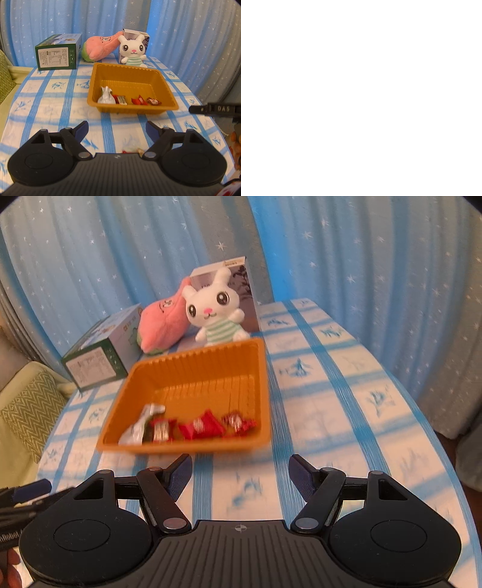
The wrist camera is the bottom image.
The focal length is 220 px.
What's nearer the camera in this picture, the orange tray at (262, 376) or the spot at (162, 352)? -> orange tray at (262, 376)
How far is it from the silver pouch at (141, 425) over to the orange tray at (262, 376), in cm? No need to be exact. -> 22
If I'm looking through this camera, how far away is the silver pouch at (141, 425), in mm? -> 366
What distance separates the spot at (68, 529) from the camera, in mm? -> 42
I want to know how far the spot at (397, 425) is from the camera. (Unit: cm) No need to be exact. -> 28
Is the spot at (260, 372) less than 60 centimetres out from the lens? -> Yes
